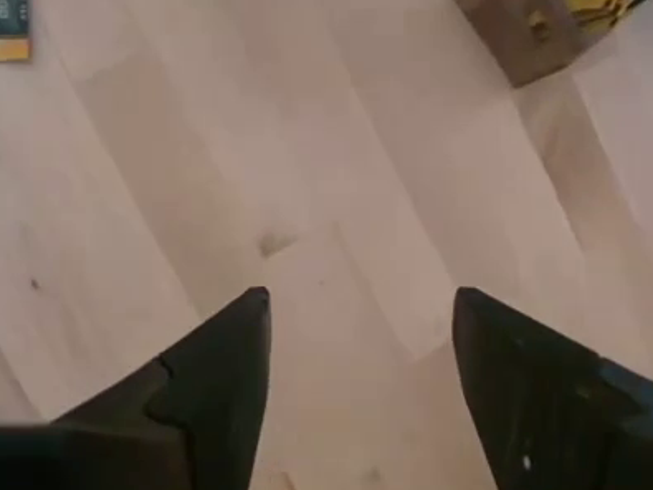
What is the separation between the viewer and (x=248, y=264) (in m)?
0.301

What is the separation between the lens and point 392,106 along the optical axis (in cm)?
32.1

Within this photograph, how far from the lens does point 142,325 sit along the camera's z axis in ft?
0.943

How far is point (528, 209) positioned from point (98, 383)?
0.274 meters

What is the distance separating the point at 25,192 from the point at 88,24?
9.5 cm

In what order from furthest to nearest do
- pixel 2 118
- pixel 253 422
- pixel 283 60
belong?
pixel 283 60
pixel 2 118
pixel 253 422

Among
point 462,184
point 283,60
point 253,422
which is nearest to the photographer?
point 253,422

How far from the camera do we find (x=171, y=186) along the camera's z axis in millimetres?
290

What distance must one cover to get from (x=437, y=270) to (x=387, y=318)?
0.043 metres

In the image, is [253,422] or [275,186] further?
[275,186]

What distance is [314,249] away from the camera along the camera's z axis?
31.0cm

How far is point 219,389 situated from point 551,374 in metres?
0.044

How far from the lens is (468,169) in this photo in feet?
1.097

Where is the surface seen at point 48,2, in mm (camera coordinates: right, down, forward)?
(-145, -126, 273)

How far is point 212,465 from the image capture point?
2.63 inches

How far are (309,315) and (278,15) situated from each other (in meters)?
0.172

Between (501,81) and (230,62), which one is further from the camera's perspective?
(501,81)

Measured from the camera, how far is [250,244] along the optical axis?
0.989 feet

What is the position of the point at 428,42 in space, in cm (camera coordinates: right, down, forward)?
(6.3, -12.5, 32.6)

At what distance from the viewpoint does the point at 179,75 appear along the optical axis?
29.0 cm

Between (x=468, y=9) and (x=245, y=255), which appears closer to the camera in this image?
(x=245, y=255)

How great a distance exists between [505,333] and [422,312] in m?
0.245

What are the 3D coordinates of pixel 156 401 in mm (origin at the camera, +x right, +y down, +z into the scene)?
(-20, 18, 62)
